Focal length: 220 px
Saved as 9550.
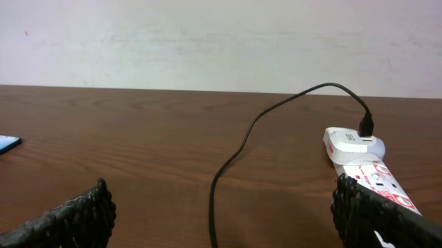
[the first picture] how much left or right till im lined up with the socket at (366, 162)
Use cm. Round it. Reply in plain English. 20 cm to the right or so.
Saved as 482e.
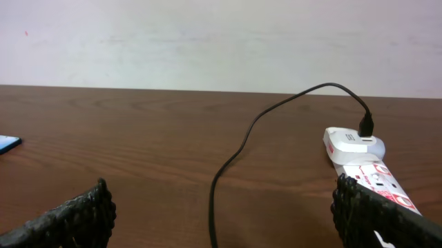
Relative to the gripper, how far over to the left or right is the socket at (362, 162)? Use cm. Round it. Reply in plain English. 20 cm to the right.
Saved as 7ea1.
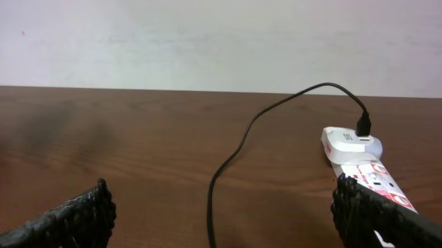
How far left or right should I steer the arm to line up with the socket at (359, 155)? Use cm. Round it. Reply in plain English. Estimate: 19 cm to the right.
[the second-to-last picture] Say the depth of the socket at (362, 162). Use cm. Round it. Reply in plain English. Around 31 cm.
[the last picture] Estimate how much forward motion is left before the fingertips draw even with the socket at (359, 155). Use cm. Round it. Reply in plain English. 19 cm more.
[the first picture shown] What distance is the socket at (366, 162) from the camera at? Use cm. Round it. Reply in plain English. Its depth is about 31 cm.
